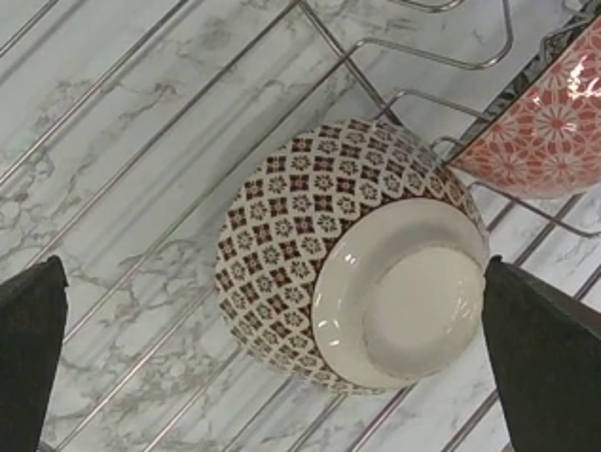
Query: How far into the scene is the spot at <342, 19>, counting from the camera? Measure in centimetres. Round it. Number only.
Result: 32
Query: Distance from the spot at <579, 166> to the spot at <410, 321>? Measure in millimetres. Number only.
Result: 78
